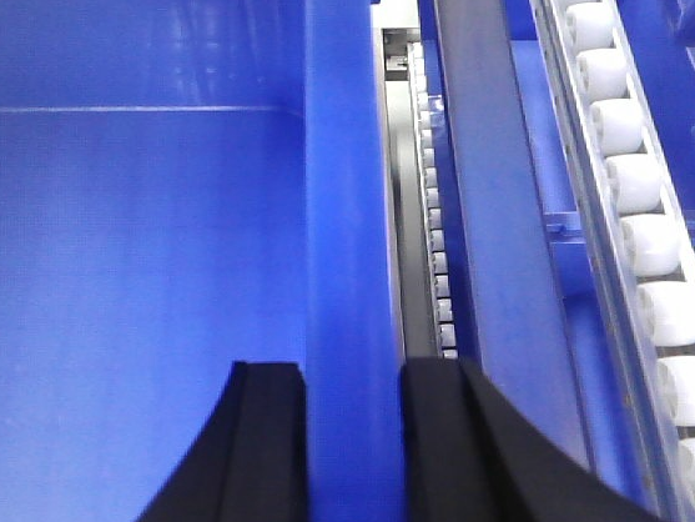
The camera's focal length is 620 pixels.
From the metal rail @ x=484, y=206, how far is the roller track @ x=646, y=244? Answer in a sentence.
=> It's about 9.5 centimetres.
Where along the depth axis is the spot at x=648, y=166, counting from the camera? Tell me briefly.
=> Approximately 32.2 centimetres.
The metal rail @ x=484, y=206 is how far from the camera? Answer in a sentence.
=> I'd say 27.4 centimetres.
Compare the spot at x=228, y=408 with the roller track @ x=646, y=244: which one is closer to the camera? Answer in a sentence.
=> It looks like the spot at x=228, y=408 is nearer.
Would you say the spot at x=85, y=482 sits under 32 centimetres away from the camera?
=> yep
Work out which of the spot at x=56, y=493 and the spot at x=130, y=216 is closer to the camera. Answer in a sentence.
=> The spot at x=56, y=493 is closer to the camera.
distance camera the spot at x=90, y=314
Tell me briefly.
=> Depth: 27.5 centimetres.
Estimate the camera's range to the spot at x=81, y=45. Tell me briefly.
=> About 26.8 centimetres from the camera.
